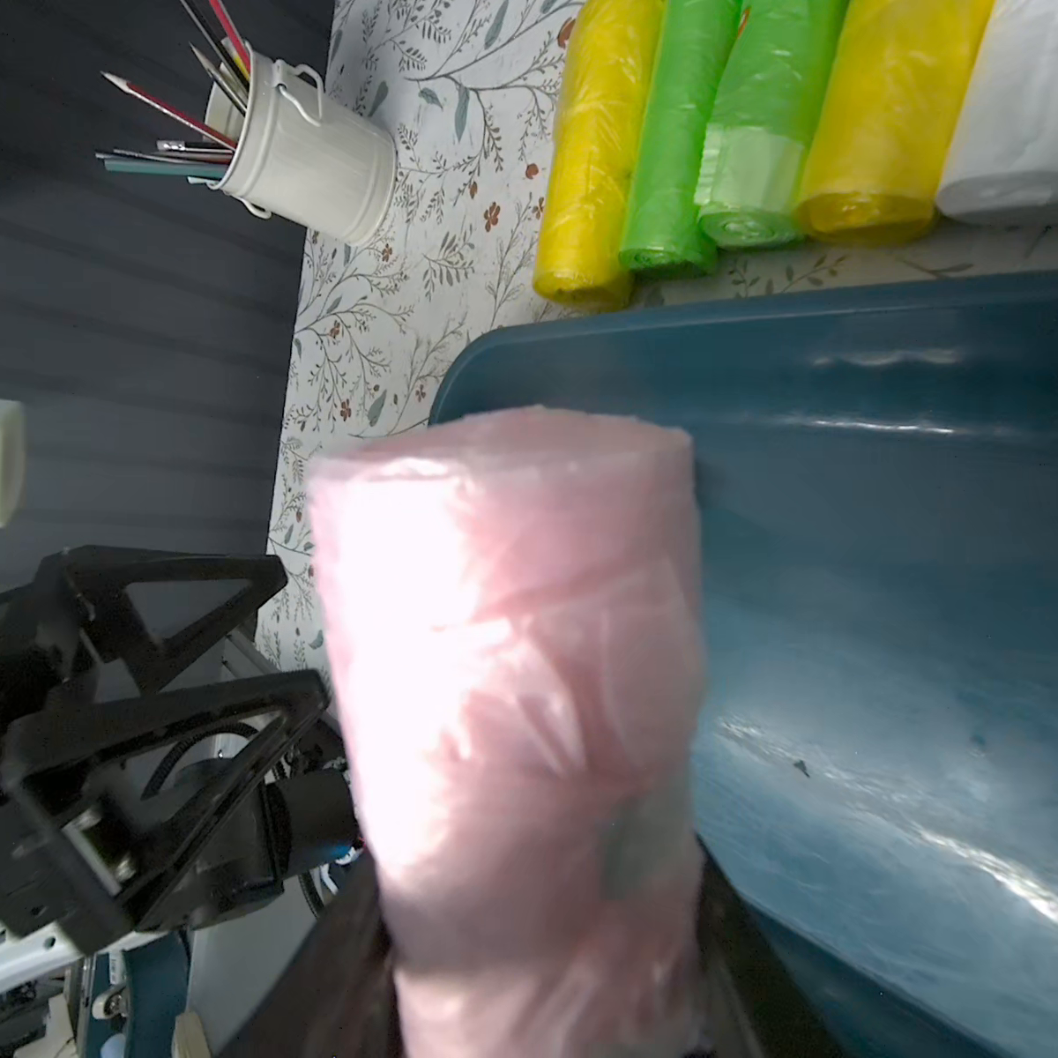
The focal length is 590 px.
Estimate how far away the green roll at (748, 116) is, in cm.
22.1
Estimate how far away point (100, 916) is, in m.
0.160
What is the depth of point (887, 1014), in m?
0.213
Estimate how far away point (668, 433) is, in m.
0.074
